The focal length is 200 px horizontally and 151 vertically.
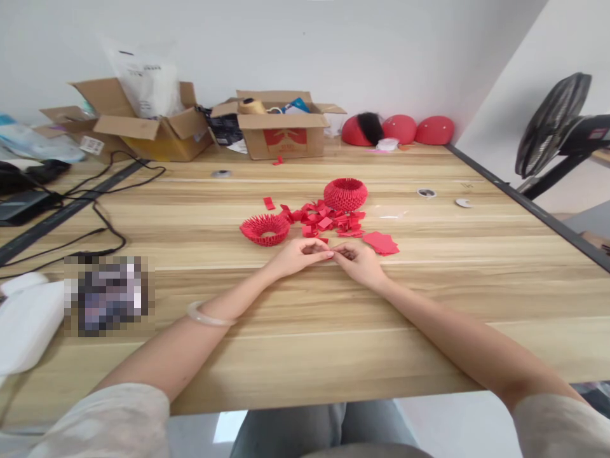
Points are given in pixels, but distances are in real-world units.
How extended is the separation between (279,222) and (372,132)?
665mm

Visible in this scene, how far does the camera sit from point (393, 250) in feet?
1.259

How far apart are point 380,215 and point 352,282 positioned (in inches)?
9.14

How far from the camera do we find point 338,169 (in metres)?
0.675

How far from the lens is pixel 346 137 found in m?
0.817

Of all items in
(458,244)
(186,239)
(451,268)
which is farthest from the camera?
(186,239)

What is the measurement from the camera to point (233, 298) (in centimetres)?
28.9

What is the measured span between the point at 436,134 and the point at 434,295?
90.4 centimetres

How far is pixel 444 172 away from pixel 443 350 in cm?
69.5

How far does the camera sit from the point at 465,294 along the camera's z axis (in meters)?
0.301

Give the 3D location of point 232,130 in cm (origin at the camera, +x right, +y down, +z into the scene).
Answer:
(-25.8, -47.8, 78.8)

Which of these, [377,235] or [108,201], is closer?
[377,235]

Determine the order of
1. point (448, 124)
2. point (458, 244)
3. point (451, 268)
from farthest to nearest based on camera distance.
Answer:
point (448, 124), point (458, 244), point (451, 268)

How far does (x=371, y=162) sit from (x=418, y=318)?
2.283 ft

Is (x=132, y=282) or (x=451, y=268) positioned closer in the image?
(x=451, y=268)

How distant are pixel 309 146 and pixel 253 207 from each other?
379mm

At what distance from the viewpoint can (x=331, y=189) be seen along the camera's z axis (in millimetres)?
441

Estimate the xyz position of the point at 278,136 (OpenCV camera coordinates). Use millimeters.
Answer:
(-77, -390, 661)

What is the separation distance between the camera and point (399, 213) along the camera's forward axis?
462mm

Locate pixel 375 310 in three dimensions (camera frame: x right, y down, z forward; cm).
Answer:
(11.3, 17.3, 29.6)

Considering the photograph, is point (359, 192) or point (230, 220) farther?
point (230, 220)

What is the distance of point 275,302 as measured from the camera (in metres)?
0.326

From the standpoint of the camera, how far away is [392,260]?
14.43 inches
